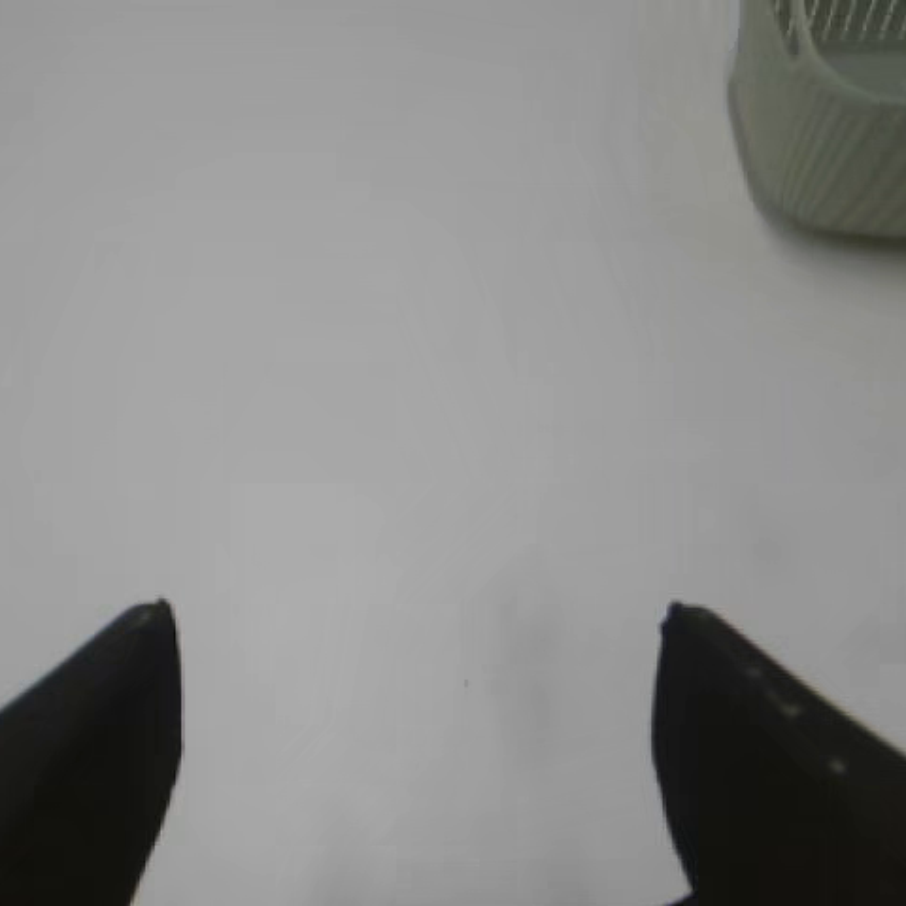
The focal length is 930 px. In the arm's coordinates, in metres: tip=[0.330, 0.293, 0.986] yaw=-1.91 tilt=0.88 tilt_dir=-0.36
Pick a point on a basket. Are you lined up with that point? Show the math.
Basket: at (850, 159)
Going straight down, the gripper lands at: (389, 851)
Gap right in the image ≈ 0.203 m
Gap up in the image ≈ 0.281 m
Image right, in the arm's axes = (cos(yaw), sin(yaw)) = (cos(-1.91), sin(-1.91)) = (-0.333, -0.943)
Image up, in the arm's axes = (-sin(yaw), cos(yaw)) = (0.943, -0.333)
Move = gap right · image right + gap up · image up = 0.203 · (-0.333, -0.943) + 0.281 · (0.943, -0.333) = (0.197, -0.285) m
Target = tip + move = (0.330, 0.293) + (0.197, -0.285) = (0.527, 0.008) m
Length of the move = √(0.197² + (-0.285)²) = 0.346 m
Lined up (within 0.02 m)? 0.346 ≥ 0.02, so no
